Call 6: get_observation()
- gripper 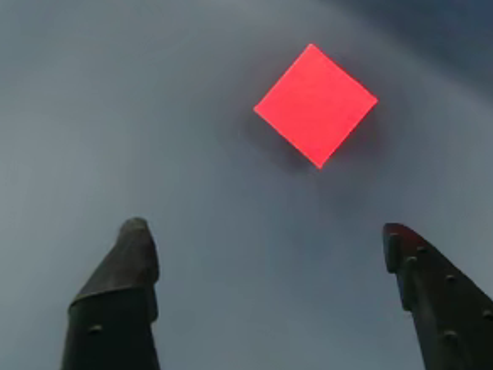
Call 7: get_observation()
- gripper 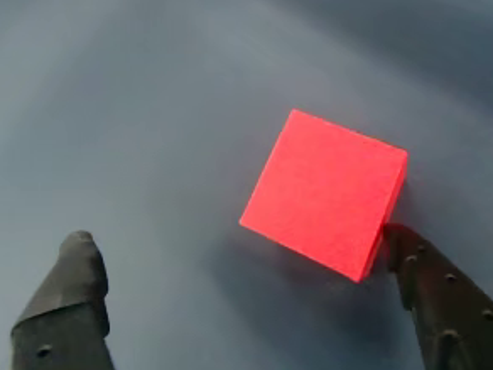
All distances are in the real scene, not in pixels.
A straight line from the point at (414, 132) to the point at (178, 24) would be 12 centimetres long.
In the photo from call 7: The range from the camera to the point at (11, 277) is 19 centimetres.
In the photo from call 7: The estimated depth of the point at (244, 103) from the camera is 17 centimetres.
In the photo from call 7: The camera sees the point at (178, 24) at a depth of 19 centimetres.
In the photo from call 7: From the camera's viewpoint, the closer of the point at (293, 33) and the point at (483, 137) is the point at (483, 137).
